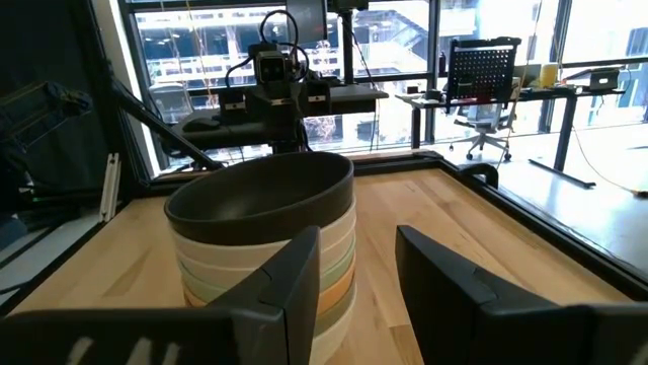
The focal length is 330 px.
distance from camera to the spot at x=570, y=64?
3.474 metres

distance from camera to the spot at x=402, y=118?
3.484 metres

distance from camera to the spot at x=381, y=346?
0.326 metres

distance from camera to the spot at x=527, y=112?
3.661 metres

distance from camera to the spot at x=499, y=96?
2.525 metres

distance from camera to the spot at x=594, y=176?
2.999 metres

